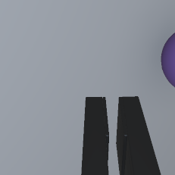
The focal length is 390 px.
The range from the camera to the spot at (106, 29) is 11.5 in.
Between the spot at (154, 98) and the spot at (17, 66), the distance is 5.4 in.
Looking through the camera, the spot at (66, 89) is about 11.5 in away.
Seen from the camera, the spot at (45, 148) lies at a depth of 11.8 in.
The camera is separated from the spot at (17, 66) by 10.4 in.
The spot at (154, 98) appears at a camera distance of 13.7 in.
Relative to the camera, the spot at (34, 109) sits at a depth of 11.1 in.
